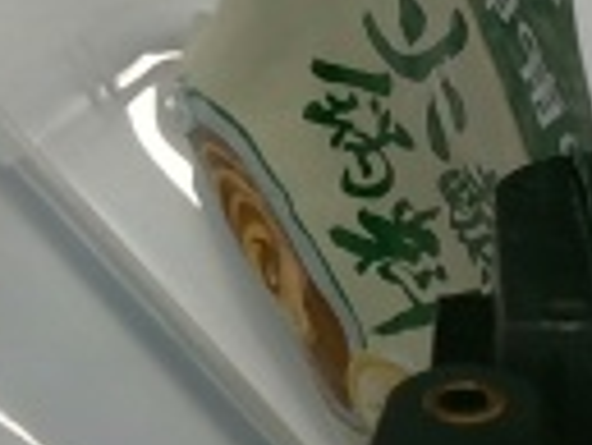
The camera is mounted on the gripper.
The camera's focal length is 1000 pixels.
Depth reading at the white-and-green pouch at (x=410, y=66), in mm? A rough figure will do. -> 139 mm.
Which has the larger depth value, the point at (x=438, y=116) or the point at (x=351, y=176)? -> The point at (x=351, y=176) is farther.
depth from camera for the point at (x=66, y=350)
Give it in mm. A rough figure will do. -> Depth: 234 mm.
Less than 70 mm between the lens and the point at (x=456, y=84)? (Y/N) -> N
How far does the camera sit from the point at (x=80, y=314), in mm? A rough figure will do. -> Around 235 mm.
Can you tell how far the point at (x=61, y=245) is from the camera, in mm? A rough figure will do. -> Maybe 237 mm.
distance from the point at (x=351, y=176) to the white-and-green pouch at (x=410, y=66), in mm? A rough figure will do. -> 30 mm
